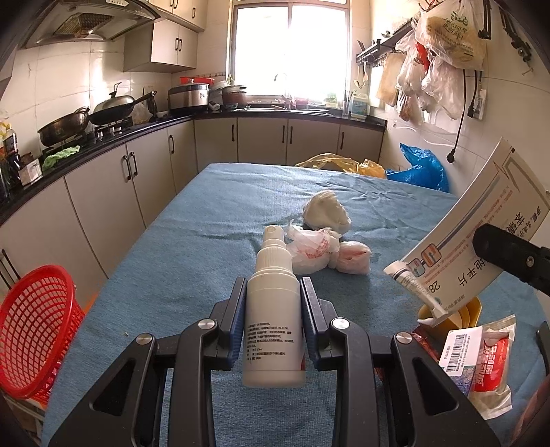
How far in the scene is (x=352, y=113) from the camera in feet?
5.199

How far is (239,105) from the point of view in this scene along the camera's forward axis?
159.3cm

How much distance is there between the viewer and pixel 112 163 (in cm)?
71.7

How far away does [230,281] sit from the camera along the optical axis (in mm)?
199

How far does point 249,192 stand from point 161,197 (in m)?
1.058

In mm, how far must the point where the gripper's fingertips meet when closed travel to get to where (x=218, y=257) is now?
112

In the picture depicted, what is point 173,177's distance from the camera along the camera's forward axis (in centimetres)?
128.9

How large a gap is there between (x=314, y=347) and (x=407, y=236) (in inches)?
11.02

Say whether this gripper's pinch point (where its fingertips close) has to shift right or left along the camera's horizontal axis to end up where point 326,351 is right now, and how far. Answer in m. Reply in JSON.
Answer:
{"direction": "right", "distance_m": 0.020}

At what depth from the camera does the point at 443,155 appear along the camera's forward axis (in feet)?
2.086

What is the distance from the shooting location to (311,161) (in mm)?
944

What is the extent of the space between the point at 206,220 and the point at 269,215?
0.294 ft

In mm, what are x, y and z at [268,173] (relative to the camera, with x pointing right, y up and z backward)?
(-12, 116, -439)

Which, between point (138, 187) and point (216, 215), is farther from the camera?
point (138, 187)

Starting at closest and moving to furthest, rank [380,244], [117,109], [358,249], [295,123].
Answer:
1. [358,249]
2. [380,244]
3. [117,109]
4. [295,123]

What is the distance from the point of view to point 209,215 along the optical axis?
0.969ft

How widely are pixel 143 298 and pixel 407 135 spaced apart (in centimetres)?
132.8

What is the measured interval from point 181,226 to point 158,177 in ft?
3.509

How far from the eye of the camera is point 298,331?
3.49 inches

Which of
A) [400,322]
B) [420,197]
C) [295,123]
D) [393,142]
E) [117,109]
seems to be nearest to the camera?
[400,322]

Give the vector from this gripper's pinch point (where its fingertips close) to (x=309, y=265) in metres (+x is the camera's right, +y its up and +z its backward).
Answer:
(0.033, 0.001, -0.059)

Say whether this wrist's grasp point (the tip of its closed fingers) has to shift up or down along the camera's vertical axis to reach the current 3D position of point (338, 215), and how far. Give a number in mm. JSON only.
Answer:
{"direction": "up", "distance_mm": 50}

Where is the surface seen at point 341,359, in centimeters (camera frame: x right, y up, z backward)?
(2.5, -4.8, -6.4)

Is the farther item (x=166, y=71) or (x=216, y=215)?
(x=166, y=71)

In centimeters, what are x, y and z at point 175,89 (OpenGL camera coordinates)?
(-75.8, 107.4, -123.8)

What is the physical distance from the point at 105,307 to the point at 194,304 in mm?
97
